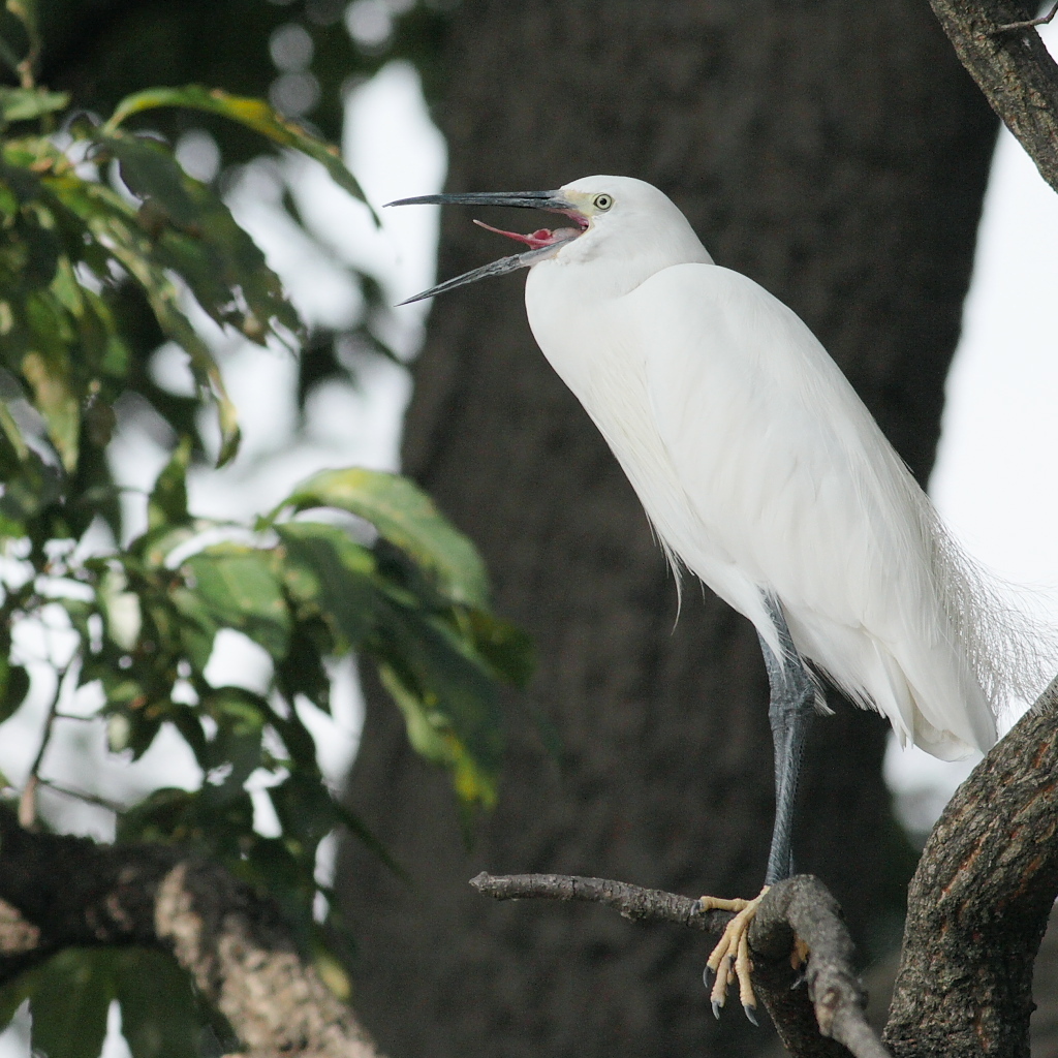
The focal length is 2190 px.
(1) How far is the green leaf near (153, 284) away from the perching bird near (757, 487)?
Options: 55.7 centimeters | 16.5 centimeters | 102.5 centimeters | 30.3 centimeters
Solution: 30.3 centimeters
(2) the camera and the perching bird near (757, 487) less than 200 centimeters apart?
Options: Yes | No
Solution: Yes
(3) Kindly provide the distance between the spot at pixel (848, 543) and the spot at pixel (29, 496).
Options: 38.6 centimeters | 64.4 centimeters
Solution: 38.6 centimeters
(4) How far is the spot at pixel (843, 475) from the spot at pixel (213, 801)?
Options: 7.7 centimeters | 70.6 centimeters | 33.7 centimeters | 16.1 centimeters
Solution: 33.7 centimeters
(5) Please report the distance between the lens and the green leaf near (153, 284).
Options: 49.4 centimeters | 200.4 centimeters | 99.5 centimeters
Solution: 99.5 centimeters
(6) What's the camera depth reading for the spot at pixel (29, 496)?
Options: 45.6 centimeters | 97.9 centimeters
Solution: 97.9 centimeters
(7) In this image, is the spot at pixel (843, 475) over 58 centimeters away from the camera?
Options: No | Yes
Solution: Yes
